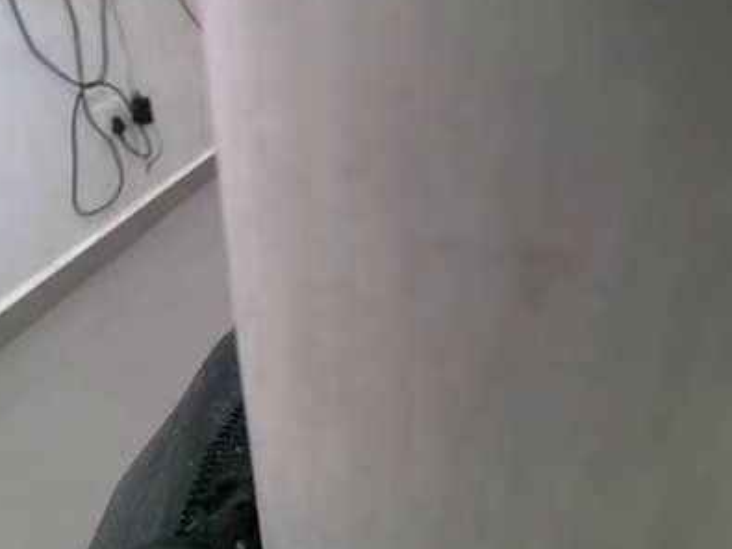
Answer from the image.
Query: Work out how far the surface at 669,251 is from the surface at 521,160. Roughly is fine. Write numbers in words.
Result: one centimetre
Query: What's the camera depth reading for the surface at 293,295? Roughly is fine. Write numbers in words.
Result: five centimetres
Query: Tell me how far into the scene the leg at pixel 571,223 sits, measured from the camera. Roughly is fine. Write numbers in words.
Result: four centimetres
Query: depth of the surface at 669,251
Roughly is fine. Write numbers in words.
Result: five centimetres
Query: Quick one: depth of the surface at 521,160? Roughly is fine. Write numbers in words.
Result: four centimetres
